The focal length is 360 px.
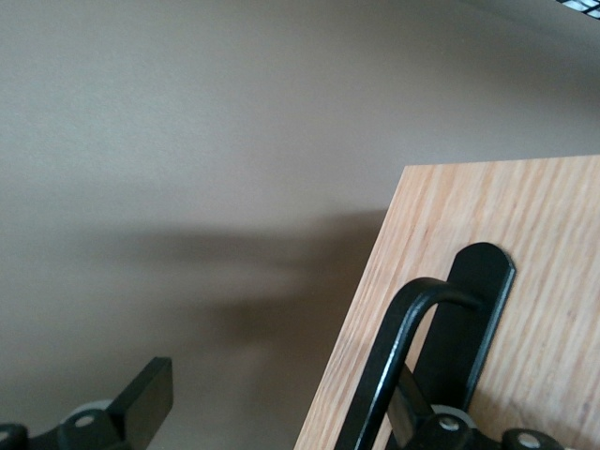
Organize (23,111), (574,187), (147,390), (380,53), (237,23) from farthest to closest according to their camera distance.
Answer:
(380,53) → (237,23) → (23,111) → (574,187) → (147,390)

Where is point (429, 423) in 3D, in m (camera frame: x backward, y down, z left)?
(-0.101, 0.054, -0.036)

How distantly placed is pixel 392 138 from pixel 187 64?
22.7 centimetres

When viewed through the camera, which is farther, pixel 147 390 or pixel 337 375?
pixel 337 375

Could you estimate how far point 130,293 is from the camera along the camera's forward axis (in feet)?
1.110

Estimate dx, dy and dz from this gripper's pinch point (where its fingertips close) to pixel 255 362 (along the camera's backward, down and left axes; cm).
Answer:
(-23.0, 9.1, 3.9)

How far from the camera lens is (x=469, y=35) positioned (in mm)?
428

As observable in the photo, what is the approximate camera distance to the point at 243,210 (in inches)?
14.32

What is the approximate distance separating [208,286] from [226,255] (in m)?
0.036

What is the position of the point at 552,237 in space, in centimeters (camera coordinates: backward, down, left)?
(-14.4, 0.3, -10.0)

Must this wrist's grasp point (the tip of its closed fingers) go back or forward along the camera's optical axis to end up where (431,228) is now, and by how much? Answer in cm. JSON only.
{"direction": "forward", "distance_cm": 3.8}

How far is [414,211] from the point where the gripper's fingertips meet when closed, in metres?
0.118

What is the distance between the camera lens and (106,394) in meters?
0.343

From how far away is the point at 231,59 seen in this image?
0.338 metres

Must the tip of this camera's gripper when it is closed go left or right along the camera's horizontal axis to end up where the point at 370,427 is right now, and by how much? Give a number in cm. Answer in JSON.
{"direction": "right", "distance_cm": 3.5}

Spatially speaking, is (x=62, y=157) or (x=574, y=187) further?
(x=62, y=157)

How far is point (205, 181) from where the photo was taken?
34.7 cm

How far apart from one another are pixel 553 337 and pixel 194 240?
29.7 centimetres

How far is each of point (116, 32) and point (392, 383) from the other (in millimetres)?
340

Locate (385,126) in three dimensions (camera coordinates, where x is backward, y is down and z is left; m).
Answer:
(-0.406, -0.116, -0.093)

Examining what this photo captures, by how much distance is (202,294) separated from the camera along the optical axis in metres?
0.362

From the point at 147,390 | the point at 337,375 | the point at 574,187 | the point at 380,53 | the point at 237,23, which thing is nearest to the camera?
the point at 147,390

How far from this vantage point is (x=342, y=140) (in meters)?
0.390

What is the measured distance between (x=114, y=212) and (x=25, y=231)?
0.069m

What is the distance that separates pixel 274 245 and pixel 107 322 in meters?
0.172

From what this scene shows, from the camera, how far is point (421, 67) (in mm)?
411

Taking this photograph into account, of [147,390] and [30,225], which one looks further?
[30,225]
